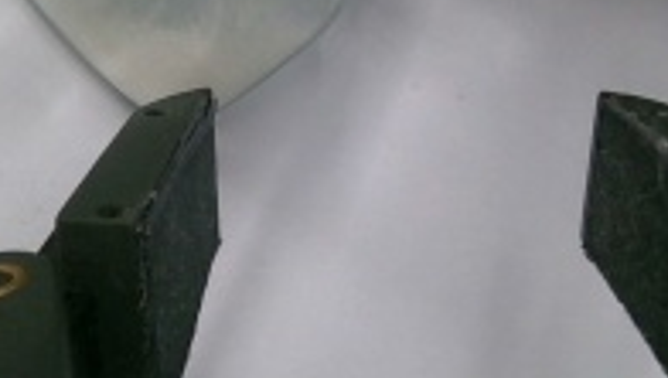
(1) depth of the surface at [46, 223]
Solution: roughly 15.9 cm
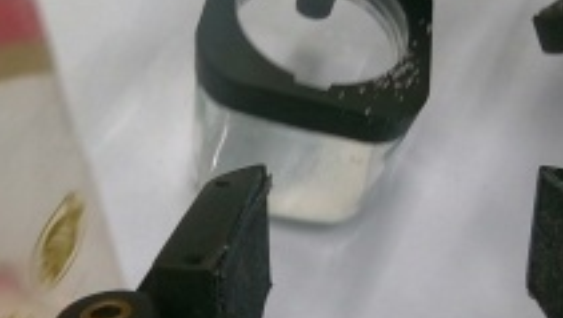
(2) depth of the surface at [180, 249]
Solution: roughly 8.0 cm
